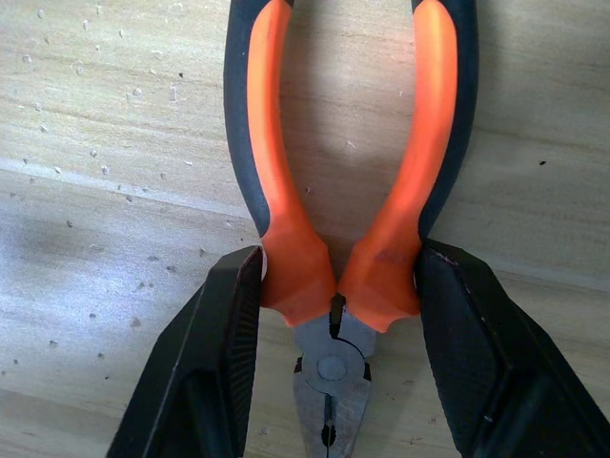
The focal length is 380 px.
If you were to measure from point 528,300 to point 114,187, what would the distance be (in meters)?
0.12

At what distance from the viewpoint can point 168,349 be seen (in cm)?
6.4

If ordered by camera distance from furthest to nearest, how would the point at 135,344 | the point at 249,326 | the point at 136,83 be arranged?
1. the point at 135,344
2. the point at 136,83
3. the point at 249,326

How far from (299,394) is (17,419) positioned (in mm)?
115

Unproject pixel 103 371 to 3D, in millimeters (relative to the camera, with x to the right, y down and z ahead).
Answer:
(-68, 50, 128)

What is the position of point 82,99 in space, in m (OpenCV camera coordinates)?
(-0.062, -0.036, 0.105)

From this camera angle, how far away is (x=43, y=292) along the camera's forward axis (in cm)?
12.3

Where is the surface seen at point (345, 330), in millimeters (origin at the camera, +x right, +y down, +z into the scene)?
(11, 27, 97)

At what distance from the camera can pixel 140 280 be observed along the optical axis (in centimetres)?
11.7

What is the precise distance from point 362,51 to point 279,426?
111 mm

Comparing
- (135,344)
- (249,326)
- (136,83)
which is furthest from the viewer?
(135,344)

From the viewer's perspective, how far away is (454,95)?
0.264 ft

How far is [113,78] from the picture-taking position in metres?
0.10

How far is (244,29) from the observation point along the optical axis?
82 millimetres

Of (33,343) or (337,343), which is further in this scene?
(33,343)

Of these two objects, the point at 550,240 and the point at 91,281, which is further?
the point at 91,281

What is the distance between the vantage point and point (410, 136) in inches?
3.43

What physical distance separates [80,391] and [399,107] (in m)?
0.14

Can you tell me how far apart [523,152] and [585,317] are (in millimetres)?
51

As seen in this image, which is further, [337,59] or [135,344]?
[135,344]

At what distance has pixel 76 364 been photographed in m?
0.13

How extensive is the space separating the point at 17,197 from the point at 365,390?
11.8 cm

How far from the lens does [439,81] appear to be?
0.08 m
